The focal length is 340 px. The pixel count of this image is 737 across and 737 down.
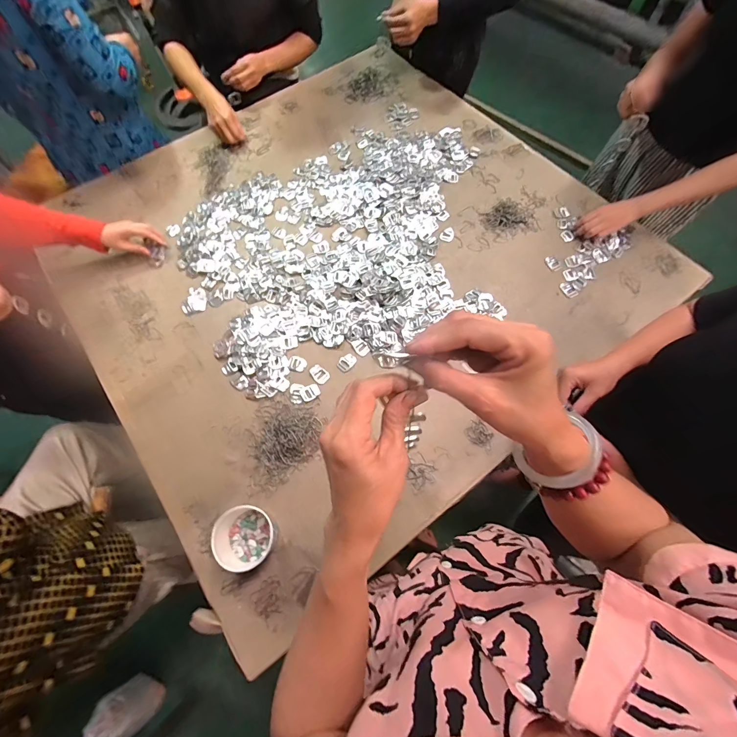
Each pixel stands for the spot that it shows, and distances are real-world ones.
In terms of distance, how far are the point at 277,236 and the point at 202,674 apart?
61.95 inches

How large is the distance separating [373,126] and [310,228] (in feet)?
1.34

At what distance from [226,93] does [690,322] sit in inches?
52.97

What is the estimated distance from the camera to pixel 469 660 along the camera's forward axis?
0.26 m

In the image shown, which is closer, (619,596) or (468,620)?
(619,596)

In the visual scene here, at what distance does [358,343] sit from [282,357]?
166mm

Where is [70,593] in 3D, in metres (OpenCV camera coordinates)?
(-0.466, 0.352, 0.540)

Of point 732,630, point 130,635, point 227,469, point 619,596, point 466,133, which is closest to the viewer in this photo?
point 732,630

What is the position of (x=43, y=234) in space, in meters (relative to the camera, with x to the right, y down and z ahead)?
(-0.774, -0.318, 0.821)

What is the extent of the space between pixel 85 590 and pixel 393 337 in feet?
2.26

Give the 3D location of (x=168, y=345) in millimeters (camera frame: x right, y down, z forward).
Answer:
(-440, -51, 759)

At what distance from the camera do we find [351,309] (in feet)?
2.49

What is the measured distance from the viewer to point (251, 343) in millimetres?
732

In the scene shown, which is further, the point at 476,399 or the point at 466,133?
the point at 466,133

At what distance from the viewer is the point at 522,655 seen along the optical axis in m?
0.26

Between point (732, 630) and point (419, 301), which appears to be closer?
point (732, 630)

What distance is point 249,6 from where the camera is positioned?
3.156 feet

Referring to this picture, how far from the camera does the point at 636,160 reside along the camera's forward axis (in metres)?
0.86

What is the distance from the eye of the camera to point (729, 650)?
0.19m

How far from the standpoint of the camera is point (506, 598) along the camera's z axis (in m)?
0.32

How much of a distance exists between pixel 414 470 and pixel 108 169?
45.19 inches

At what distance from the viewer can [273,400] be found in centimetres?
70.3

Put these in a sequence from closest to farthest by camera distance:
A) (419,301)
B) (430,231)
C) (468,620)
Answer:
(468,620) → (419,301) → (430,231)
